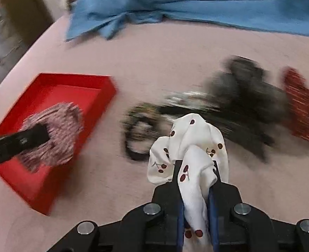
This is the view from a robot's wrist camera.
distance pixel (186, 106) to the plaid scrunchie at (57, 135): 17.0 cm
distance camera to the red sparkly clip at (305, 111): 18.0 cm
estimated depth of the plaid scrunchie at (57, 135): 21.9 cm
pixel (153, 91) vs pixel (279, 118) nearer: Pixel (279, 118)
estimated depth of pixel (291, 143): 21.4 cm
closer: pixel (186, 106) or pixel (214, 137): Pixel (214, 137)
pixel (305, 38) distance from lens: 30.5 cm
